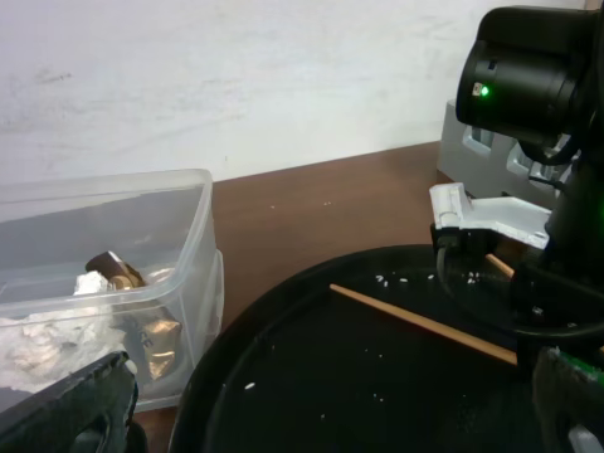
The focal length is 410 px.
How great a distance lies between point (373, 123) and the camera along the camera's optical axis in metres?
0.681

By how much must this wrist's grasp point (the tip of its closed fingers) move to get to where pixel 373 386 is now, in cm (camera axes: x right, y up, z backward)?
(4.4, -8.1, -19.3)

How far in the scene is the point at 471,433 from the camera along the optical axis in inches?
9.86

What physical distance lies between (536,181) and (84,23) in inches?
21.51

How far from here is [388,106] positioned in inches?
26.59

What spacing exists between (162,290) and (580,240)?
0.769 ft

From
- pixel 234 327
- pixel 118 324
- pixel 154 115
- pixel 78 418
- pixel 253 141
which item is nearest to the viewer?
pixel 78 418

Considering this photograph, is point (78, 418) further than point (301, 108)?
No

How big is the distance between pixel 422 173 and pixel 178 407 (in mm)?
481

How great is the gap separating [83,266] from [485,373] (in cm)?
39.5

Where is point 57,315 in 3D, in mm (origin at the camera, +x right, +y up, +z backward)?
(-137, -50, -241)

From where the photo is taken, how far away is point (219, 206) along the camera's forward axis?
56.5 cm

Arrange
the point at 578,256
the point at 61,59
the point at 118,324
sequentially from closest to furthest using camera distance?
1. the point at 578,256
2. the point at 118,324
3. the point at 61,59

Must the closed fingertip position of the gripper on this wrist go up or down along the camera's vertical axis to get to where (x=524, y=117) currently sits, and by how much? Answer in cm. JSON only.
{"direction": "up", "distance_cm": 9.2}

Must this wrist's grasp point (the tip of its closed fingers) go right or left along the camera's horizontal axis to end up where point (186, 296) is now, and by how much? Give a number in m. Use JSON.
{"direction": "left", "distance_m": 0.077}

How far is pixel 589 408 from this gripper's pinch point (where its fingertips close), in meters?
0.052

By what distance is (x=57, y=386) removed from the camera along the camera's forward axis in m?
0.079

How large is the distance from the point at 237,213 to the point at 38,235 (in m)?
0.216

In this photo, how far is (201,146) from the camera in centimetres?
60.9

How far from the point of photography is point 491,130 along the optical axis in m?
0.227

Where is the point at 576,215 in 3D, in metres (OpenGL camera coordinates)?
(0.148, 0.006, -0.207)

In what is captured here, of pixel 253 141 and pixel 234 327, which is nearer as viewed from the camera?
pixel 234 327

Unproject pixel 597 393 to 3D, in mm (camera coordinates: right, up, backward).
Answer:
(53, -30, -68)

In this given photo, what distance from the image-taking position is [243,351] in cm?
31.9

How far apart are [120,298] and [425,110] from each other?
615 millimetres

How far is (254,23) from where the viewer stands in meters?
0.557

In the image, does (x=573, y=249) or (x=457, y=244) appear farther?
(x=457, y=244)
